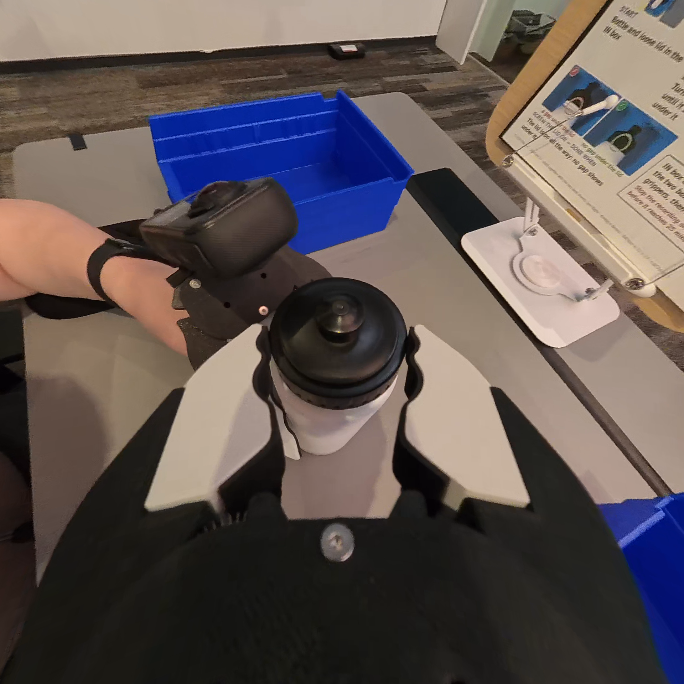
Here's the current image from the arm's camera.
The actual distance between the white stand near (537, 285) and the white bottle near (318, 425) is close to 43.4 cm.
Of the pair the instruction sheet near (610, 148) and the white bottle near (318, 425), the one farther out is the instruction sheet.
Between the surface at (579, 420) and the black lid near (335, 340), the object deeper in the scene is the surface at (579, 420).
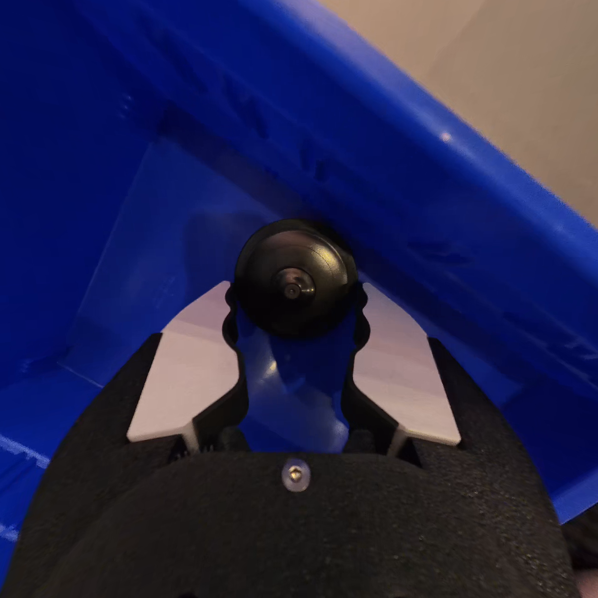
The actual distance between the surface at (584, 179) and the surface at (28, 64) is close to 23.2 cm.
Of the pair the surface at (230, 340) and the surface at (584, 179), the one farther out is the surface at (584, 179).
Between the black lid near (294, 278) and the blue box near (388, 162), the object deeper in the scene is the black lid.
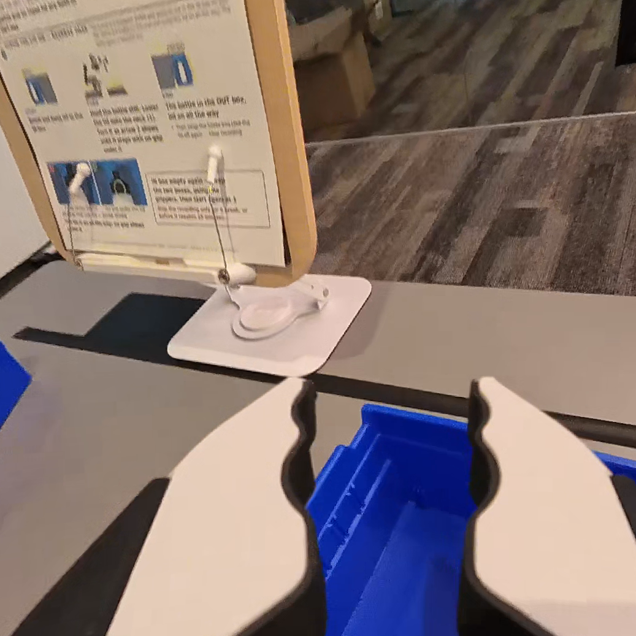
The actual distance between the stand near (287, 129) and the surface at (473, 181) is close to 210.8 cm.
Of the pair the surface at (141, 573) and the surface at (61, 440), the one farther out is the surface at (61, 440).
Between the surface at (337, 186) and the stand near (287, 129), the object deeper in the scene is the surface at (337, 186).
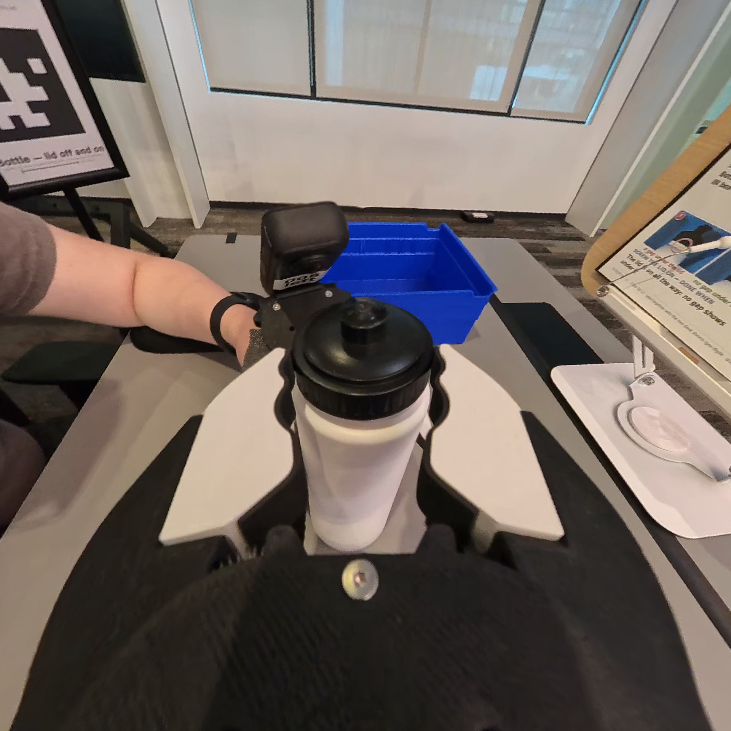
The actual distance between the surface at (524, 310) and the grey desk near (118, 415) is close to 61.8 cm.
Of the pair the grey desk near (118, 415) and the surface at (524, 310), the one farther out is the surface at (524, 310).
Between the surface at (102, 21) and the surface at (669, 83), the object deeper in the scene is the surface at (669, 83).
